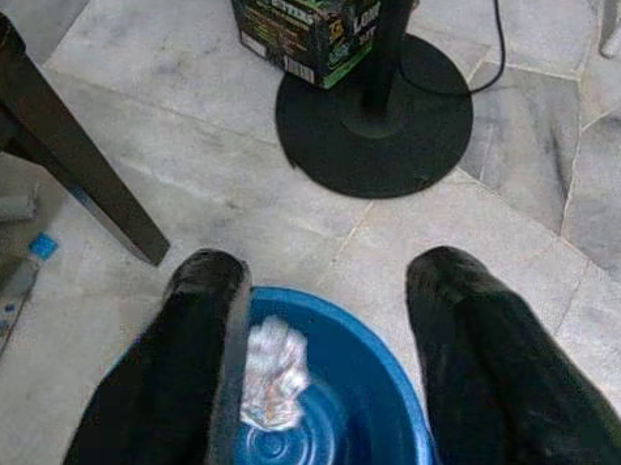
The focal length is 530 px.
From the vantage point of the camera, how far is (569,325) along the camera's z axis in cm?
69.3

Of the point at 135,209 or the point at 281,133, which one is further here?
the point at 281,133

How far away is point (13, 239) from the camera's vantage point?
71.3 cm

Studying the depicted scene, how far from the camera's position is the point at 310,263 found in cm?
71.6

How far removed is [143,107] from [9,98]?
46.1cm

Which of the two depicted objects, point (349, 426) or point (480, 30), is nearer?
point (349, 426)

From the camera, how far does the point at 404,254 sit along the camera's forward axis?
720mm

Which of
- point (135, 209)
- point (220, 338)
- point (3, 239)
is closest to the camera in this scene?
point (220, 338)

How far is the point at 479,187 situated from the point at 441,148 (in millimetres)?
77

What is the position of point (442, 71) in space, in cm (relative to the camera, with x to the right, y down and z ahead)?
(19.5, -23.9, 78.8)

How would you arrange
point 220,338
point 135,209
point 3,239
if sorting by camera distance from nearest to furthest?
point 220,338, point 135,209, point 3,239

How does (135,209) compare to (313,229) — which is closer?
(135,209)

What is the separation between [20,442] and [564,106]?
87.7 centimetres

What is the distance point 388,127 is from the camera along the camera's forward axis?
2.496ft

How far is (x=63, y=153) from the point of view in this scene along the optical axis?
1.399 feet

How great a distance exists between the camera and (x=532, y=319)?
7.2cm

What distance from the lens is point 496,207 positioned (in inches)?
29.28

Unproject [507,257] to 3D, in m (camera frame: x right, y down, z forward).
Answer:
(0.265, 0.035, 0.721)

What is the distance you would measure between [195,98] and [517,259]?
51.8 cm

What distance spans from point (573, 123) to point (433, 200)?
0.801 ft

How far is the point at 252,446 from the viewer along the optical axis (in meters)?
0.628

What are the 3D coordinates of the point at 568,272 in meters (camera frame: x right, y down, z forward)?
(0.343, 0.054, 0.716)

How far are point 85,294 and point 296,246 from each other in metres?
0.293
